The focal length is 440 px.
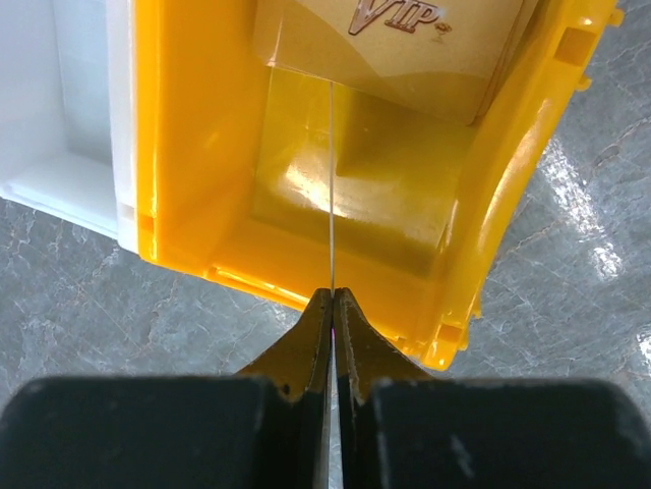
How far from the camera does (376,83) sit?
0.16 meters

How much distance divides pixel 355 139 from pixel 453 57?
6.5 cm

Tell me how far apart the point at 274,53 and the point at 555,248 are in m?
0.15

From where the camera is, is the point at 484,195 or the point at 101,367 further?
the point at 101,367

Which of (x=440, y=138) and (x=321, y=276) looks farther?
(x=321, y=276)

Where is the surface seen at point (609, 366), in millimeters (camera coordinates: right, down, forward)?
(142, 61, 214)

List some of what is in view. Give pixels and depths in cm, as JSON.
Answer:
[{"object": "yellow bin", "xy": [193, 153], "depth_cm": 16.3}, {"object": "thin credit card", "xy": [332, 183], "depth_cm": 21.5}, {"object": "white bin", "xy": [1, 92], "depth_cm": 21.2}]

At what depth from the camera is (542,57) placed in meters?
0.10

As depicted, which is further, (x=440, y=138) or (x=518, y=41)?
(x=440, y=138)

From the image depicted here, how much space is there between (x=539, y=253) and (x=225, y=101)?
0.500 ft

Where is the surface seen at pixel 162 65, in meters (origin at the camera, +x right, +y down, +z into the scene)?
(-0.049, -0.053, 0.132)

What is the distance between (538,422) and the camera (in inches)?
1.19

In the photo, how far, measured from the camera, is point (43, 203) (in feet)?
0.75

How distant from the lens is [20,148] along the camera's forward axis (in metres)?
0.23

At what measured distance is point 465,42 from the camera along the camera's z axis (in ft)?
0.47

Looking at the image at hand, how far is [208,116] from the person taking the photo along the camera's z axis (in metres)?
0.16

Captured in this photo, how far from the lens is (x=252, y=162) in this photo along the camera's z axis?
21.5 cm

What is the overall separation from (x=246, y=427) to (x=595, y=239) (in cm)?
20.1
